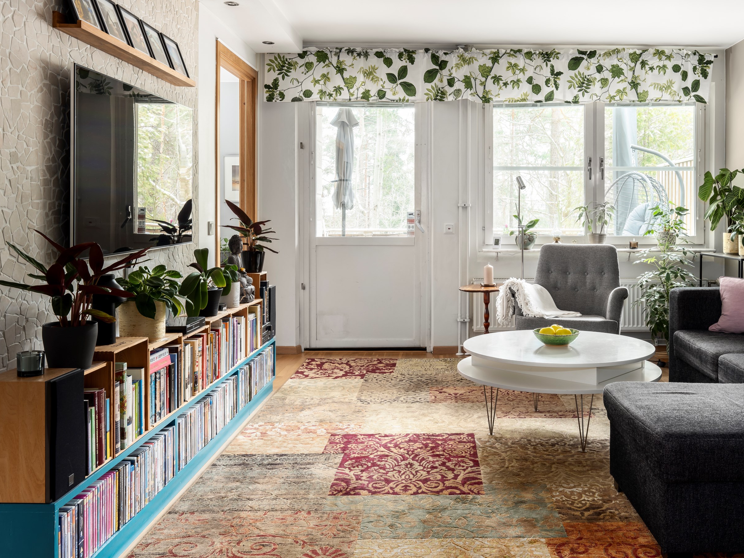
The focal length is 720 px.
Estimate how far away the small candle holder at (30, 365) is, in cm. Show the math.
Endpoints: (16, 362), (44, 362)
Physical span ≈ 8.1 cm
Span in the image = 44 - 16 = 28 px
Depth = focal length · physical span / span in the image = 720 · 8.1 / 28 = 208.3 cm
